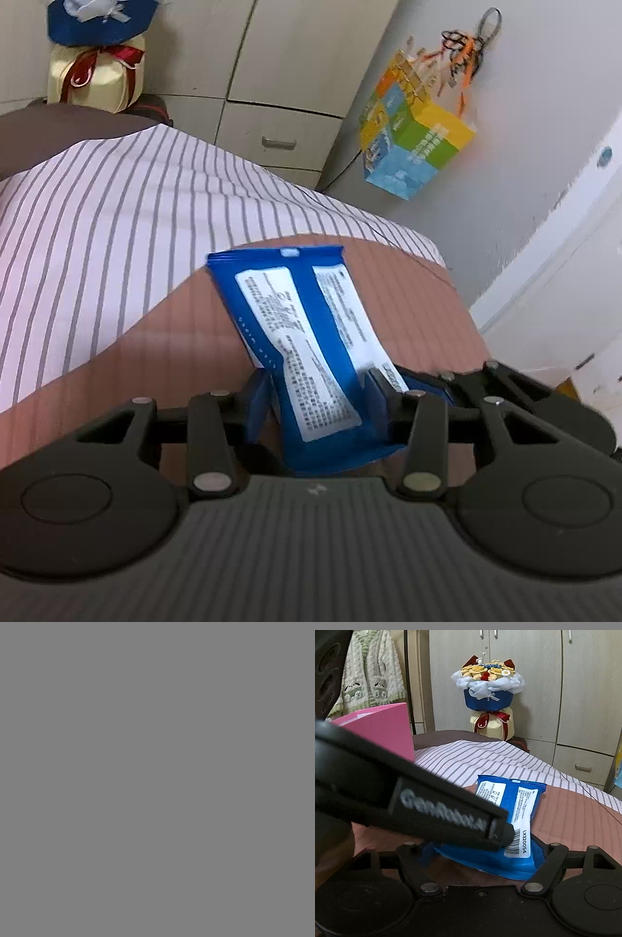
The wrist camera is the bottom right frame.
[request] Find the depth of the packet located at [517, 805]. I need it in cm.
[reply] 16.7
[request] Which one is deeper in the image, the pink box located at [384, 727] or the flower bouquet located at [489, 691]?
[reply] flower bouquet
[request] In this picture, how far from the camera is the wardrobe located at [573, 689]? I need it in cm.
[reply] 63.9
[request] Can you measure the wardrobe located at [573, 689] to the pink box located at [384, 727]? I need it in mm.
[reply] 823
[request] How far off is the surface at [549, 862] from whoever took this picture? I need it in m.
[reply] 0.068
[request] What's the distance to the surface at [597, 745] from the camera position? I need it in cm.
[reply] 72.0
